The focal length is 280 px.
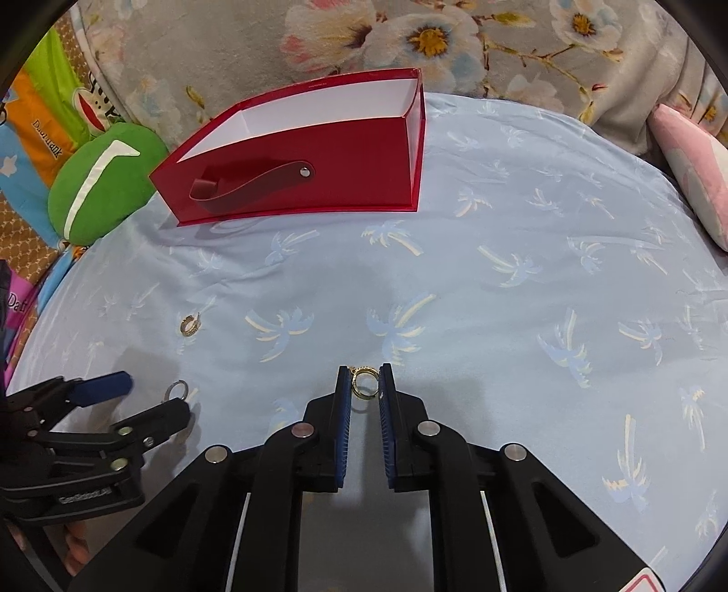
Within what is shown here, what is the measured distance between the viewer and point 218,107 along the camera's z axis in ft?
1.392

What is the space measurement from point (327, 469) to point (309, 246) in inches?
7.70

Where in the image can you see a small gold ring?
(365, 381)

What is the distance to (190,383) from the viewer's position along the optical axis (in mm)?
158

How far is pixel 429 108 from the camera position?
37.2 cm

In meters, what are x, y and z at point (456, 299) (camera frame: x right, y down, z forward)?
(0.058, -0.004, 0.174)

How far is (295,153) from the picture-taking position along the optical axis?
0.718 feet

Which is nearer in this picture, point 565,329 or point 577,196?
point 565,329

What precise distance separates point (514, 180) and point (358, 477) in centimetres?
32.7

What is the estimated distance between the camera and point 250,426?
13.6 cm

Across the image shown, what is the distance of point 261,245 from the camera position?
24.4 centimetres

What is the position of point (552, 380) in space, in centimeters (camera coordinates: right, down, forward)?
(10.3, 4.1, 12.7)

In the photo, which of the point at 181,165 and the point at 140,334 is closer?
the point at 140,334

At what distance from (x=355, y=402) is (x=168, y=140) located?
74.9 cm

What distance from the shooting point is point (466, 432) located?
12.0cm

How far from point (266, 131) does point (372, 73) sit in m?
0.226

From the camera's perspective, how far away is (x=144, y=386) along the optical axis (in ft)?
0.519

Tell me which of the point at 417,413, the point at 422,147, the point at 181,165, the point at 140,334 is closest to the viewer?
the point at 417,413
